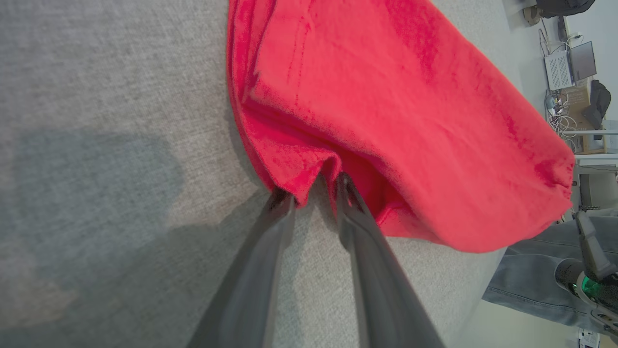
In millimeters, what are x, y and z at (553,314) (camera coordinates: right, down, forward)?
(576, 346, 508)

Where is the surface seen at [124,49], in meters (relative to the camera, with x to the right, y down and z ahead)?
(-0.062, -0.040, 0.077)

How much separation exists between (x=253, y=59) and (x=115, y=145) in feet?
0.199

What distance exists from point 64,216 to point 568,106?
3.054 meters

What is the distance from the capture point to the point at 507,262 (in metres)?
0.623

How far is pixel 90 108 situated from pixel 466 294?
305 millimetres

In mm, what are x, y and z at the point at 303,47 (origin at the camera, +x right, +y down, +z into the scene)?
(-2, -58, 113)

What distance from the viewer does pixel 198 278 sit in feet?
0.281

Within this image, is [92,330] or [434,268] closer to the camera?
[92,330]

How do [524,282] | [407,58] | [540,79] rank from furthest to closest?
1. [540,79]
2. [524,282]
3. [407,58]

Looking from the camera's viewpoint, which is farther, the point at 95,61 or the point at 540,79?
the point at 540,79

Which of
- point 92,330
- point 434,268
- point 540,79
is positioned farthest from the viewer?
point 540,79

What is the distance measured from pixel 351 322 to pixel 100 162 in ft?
0.453

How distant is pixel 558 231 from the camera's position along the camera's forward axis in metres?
0.644

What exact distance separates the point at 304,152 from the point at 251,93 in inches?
1.28

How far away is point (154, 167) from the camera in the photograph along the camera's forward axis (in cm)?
8.0

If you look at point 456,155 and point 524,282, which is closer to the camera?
point 456,155

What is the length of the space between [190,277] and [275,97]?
74mm

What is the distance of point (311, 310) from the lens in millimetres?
113

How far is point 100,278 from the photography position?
7.0 centimetres

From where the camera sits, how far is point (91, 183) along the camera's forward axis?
0.070 meters

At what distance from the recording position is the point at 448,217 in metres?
0.141

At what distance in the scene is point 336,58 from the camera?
0.124 m
